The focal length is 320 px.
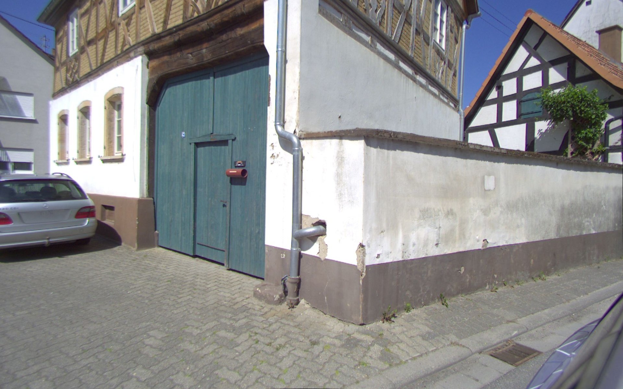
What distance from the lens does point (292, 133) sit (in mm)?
3774

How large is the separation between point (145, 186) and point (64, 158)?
5887mm

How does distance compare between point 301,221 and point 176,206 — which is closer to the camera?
point 301,221

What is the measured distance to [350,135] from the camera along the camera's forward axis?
342 cm

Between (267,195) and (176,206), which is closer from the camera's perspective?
(267,195)

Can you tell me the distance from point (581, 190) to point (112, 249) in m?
8.91

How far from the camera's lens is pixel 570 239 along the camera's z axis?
5678 mm

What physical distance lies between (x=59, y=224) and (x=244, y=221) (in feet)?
11.8

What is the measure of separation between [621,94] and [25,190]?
12.5 m

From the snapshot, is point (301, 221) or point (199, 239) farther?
point (199, 239)

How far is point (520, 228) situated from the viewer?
15.8 ft

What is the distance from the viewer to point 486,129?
1041cm

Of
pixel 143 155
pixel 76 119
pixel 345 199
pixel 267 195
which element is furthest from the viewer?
pixel 76 119

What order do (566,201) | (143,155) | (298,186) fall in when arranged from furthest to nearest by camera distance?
(143,155), (566,201), (298,186)

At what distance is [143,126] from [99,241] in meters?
2.65

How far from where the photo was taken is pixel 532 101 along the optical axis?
9.03 m

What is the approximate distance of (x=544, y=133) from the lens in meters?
8.89

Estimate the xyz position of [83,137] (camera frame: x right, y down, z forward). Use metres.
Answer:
(-6.34, -1.45, 9.12)

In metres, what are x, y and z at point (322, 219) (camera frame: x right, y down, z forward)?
(0.17, 0.33, 3.78)

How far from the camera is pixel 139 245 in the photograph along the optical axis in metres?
6.42

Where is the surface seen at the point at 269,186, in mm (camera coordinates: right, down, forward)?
(-494, -52, 4234)

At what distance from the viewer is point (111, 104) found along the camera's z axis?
780cm

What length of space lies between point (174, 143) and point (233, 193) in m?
2.07
